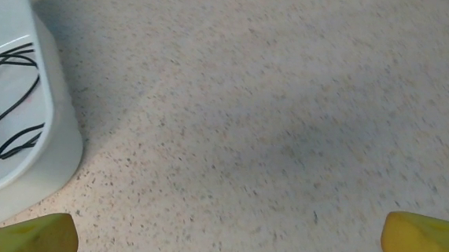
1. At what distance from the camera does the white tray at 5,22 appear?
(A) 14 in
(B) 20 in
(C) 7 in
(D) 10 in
A
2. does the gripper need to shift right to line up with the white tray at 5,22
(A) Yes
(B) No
B
